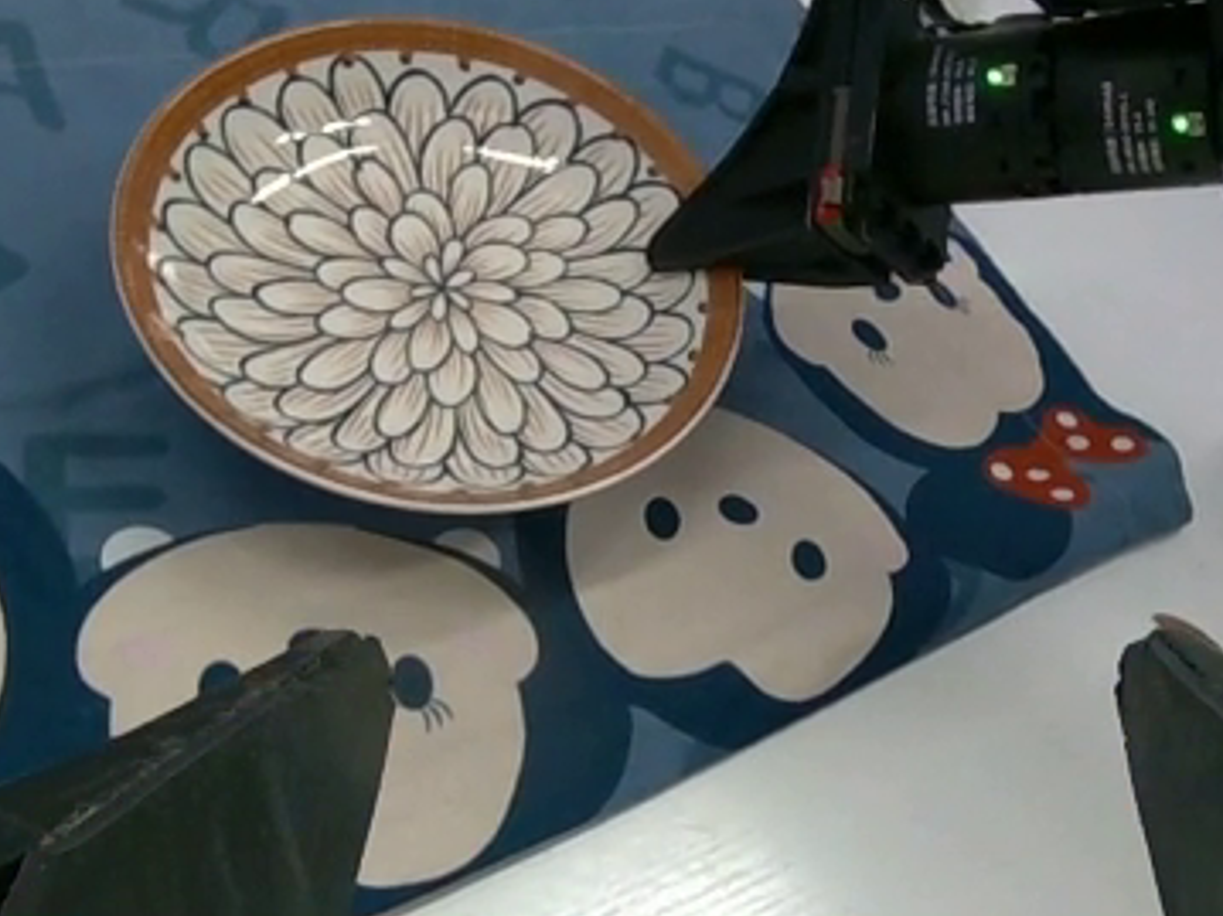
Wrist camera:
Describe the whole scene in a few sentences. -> A round dish with a brown rim and a petal pattern rests on a blue cloth printed with cartoon faces and letters, which covers part of a white table. A black robot gripper reaches in from the upper right and touches the edge of the dish. Two dark gripper fingers are visible near the bottom of the view.
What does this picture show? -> It shows a robot gripper at the rim of a flower-patterned plate on a blue cartoon-print cloth.
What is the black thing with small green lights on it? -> A robot arm with a gripper
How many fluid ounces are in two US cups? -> 16 fluid ounces
Is the breadth of the plate at (430, 267) smaller than 40 cm? True or false? -> True
How far is the plate at (430, 267) from where the picture was taken in centimeters? -> It's about 46.5 cm away.
